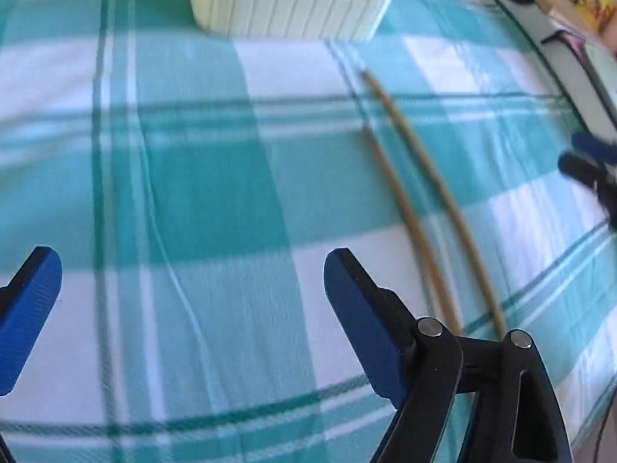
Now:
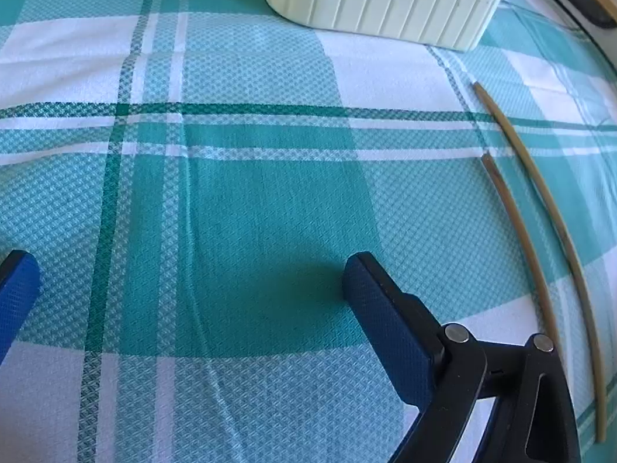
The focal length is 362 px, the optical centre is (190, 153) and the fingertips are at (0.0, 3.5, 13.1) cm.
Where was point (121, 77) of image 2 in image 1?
[92, 89]
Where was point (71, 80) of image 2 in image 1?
[57, 93]
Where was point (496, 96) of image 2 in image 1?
[385, 77]
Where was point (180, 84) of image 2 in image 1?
[134, 91]
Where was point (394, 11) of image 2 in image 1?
[293, 21]
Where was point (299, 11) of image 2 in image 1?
[219, 26]
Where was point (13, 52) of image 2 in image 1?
[5, 72]
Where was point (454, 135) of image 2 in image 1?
[339, 113]
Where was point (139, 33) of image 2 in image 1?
[101, 52]
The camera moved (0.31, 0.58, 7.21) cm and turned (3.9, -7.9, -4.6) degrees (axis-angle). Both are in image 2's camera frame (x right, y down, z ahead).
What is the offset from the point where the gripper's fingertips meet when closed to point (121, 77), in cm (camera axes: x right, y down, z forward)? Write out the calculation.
Match in image 1: (92, 89)
Lens distortion: small
Without the rotation = (92, 89) rotated by (-3.9, 7.9, 4.6) degrees = (149, 110)
Disparity in y = 110 - 77 = 33 px
Pixels from centre = 110 - 153 = -43 px
Depth = (focal length * move down - pixels from centre * move ahead) / disparity = (362 * 0.58 - (-43) * 7.21) / 33 = (209.96 - (-310.03)) / 33 = 519.99 / 33 = 15.8 cm
Right of the camera = (x - centre x) * depth / focal length = (121 - 190) * 15.8 / 362 = -3.0 cm
Down from the camera = (y - centre y) * depth / focal length = (77 - 153) * 15.8 / 362 = -3.3 cm
From the fingertips = (right, down, depth) - fingertips = (-3.0, -3.3, 15.8) - (0.0, 3.5, 13.1) = (-3.0, -6.8, 2.7) cm
Between the fingers? no
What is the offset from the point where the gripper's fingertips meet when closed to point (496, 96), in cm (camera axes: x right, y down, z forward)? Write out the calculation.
Match in image 1: (385, 77)
Lens distortion: too large to triangulate
Depth by eye: about 16.2 cm
Right of the camera: about 19.1 cm
Down from the camera: about -3.6 cm
From the fingertips = (right, down, depth) - fingertips = (19.1, -3.6, 16.2) - (0.0, 3.5, 13.1) = (19.1, -7.1, 3.1) cm
Between the fingers? no
